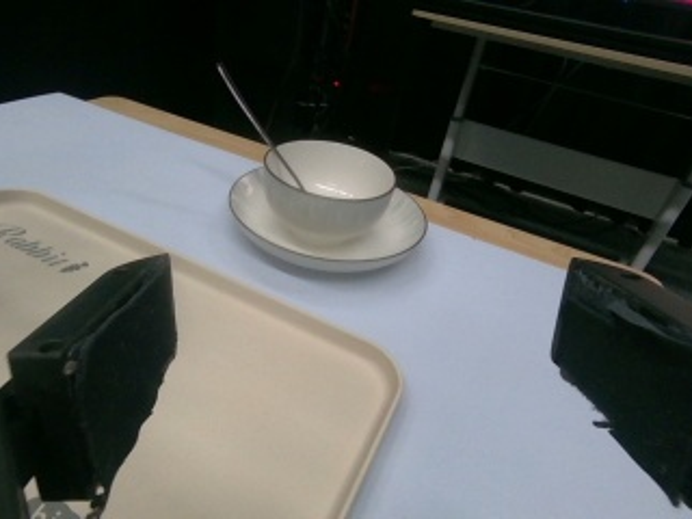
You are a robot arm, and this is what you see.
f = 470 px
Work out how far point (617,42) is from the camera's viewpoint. About 107.1cm from the camera.
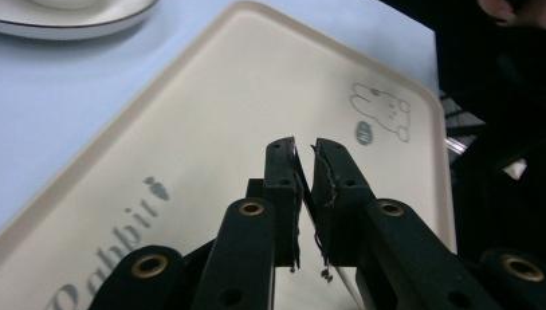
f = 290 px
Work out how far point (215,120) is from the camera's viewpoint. About 23.4cm from the camera.
